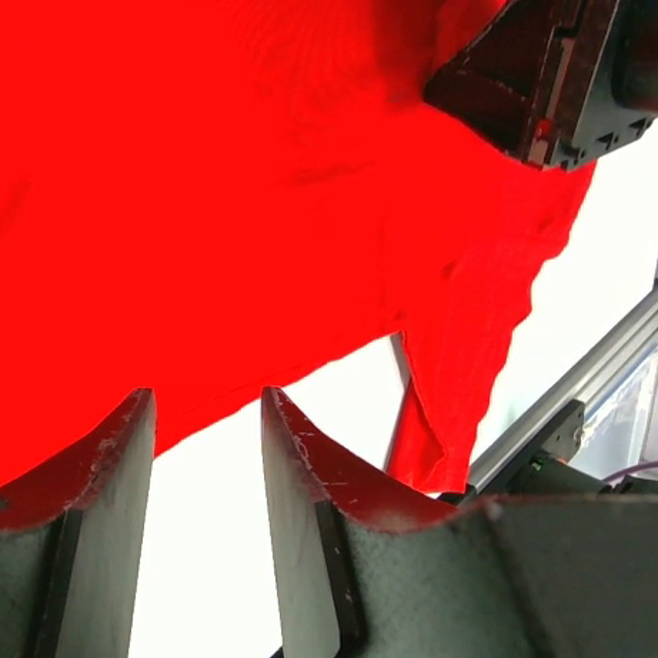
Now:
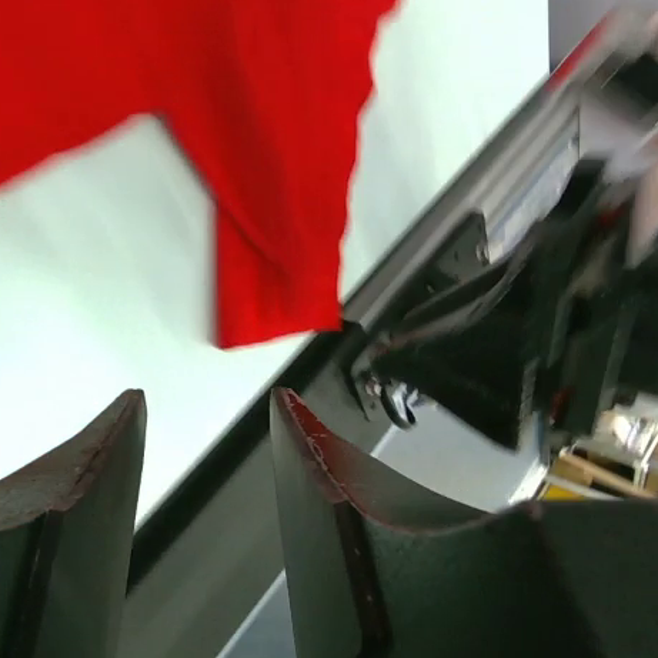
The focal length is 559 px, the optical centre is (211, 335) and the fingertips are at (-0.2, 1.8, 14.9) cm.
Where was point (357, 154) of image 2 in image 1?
[507, 356]
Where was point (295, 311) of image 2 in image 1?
[438, 475]
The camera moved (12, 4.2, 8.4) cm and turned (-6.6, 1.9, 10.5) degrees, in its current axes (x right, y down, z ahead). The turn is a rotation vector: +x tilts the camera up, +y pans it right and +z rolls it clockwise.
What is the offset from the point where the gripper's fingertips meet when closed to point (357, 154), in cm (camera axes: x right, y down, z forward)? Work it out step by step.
In image 1: (507, 356)
Lens distortion: small
Without the rotation = (507, 356) rotated by (6.6, -1.9, -10.5) degrees = (479, 240)
Parallax in x = 479 − 357 = 122 px
Pixels from centre = 479 − 211 = 268 px
Depth = (focal length × move right − pixels from centre × move ahead) ÷ parallax = (559 × 12 − 268 × 8.4) ÷ 122 = (6708 − 2251.2) ÷ 122 = 4456.8 ÷ 122 = 36.5 cm
Right of the camera = (x − centre x) × depth ÷ focal length = (357 − 211) × 36.5 ÷ 559 = 9.5 cm
Down from the camera = (y − centre y) × depth ÷ focal length = (154 − 335) × 36.5 ÷ 559 = -11.8 cm
From the fingertips = (right, down, depth) − fingertips = (9.5, -11.8, 36.5) − (-0.2, 1.8, 14.9) = (9.7, -13.6, 21.6) cm
If I closed now, would that point be between the fingertips? no
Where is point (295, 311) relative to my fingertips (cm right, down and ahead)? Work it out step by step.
In image 1: (438, 475)
Lens distortion: small
Without the rotation = (438, 475) rotated by (6.6, -1.9, -10.5) degrees = (428, 367)
Parallax in x = 428 − 295 = 133 px
Pixels from centre = 428 − 211 = 217 px
Depth = (focal length × move right − pixels from centre × move ahead) ÷ parallax = (559 × 12 − 217 × 8.4) ÷ 133 = (6708 − 1822.8) ÷ 133 = 4885.2 ÷ 133 = 36.7 cm
Right of the camera = (x − centre x) × depth ÷ focal length = (295 − 211) × 36.7 ÷ 559 = 5.5 cm
Down from the camera = (y − centre y) × depth ÷ focal length = (311 − 335) × 36.7 ÷ 559 = -1.6 cm
From the fingertips = (right, down, depth) − fingertips = (5.5, -1.6, 36.7) − (-0.2, 1.8, 14.9) = (5.7, -3.4, 21.8) cm
If I closed now, would that point be between the fingertips? no
